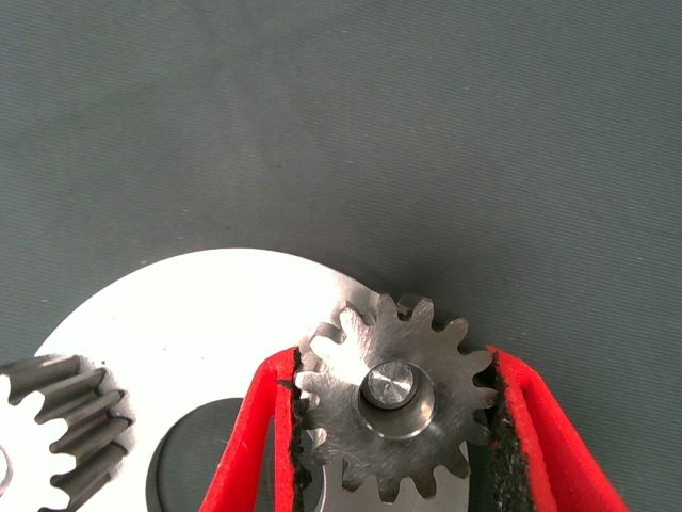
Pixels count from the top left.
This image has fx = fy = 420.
<question>does the plate at <204, 321> exceed 6 centimetres in distance from the camera
(yes/no)</question>
<answer>yes</answer>
<question>Tell me the distance from the camera to the smaller gear at <400, 410>. I need it in cm.</question>
<answer>about 8.5 centimetres</answer>
<question>30 centimetres — is the spot at <661, 464> closer than that to the camera? (yes/no)</question>
<answer>yes</answer>
